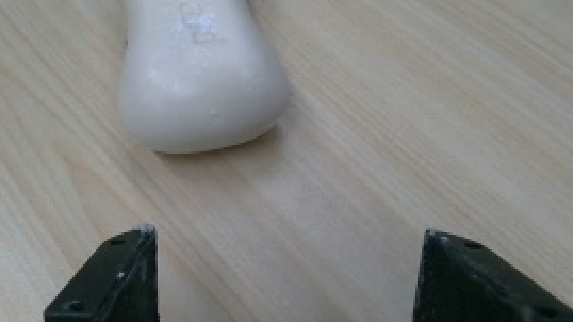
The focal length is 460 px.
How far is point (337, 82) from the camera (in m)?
0.164
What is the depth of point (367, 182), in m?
0.149
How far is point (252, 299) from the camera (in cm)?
13.5
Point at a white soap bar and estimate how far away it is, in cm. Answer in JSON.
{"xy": [203, 99], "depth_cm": 13.0}
